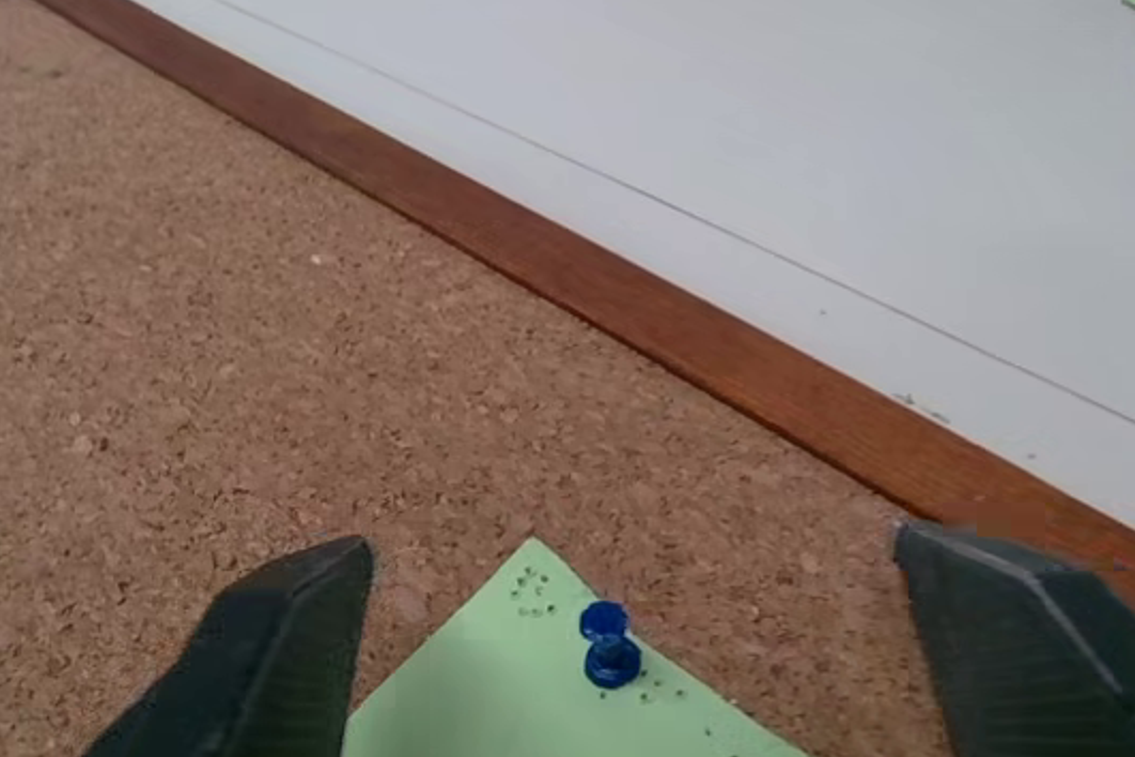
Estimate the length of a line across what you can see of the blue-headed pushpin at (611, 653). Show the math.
Physical span ~ 1.1 cm
Opposite edges: (606, 602), (615, 687)
Span in the image = sqrt((615 - 606)**2 + (687 - 602)**2) = 85 px
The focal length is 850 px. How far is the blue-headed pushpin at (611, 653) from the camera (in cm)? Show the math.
Depth = focal length * physical span / span in the image = 850 * 1.1 / 85 = 11.0 cm
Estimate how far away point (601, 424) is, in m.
0.140
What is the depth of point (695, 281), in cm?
17.9
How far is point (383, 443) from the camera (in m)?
0.138
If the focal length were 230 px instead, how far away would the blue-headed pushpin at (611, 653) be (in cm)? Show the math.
Depth = focal length * physical span / span in the image = 230 * 1.1 / 85 = 3.0 cm
